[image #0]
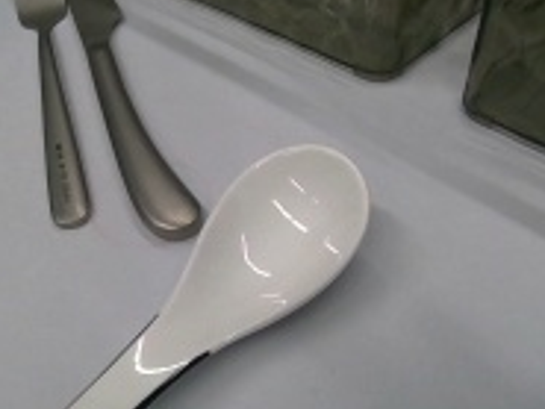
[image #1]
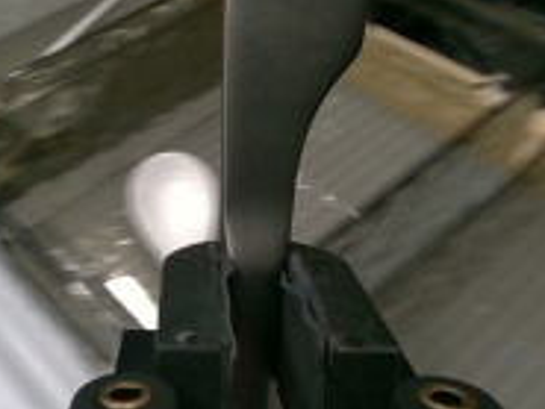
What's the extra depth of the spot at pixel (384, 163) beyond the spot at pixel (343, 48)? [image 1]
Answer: Depth difference is 28.7 centimeters.
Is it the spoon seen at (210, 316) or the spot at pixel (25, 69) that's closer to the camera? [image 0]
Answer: The spoon seen at (210, 316) is closer.
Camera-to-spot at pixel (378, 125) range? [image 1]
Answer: 40.0 centimeters or so.
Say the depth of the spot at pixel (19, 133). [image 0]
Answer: Close to 23.6 centimeters.
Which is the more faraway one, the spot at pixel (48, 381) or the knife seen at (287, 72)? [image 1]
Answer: The spot at pixel (48, 381), I'd say.
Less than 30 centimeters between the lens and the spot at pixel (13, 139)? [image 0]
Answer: Yes
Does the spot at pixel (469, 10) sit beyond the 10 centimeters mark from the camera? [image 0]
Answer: Yes
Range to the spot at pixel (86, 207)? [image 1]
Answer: That's 34.0 centimeters.
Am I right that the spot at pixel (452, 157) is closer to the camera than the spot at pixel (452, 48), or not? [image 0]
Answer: Yes
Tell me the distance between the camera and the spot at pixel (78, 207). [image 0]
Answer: About 20.4 centimeters from the camera.
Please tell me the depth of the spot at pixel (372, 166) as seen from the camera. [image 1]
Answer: Looks like 37.5 centimeters.
